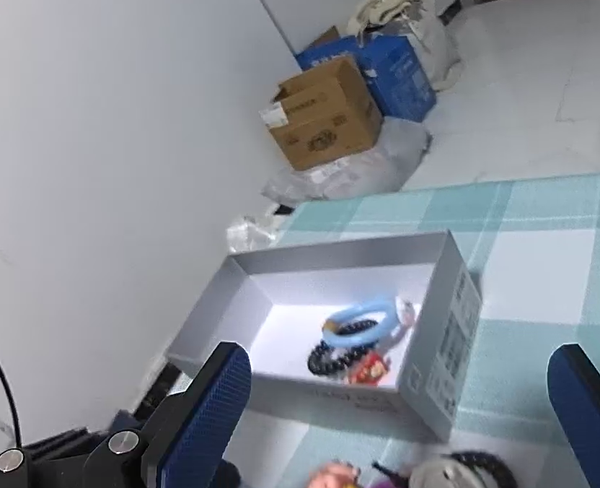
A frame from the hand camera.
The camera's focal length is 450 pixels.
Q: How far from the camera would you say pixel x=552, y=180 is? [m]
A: 0.288 meters, roughly.
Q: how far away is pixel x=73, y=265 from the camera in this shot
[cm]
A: I'd say 92.8 centimeters.
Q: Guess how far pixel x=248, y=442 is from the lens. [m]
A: I'd say 0.274 meters.
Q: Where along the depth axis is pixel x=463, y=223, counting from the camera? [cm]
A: Approximately 31.2 centimeters.
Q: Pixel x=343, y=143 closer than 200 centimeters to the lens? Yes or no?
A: Yes
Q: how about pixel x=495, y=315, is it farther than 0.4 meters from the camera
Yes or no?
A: No
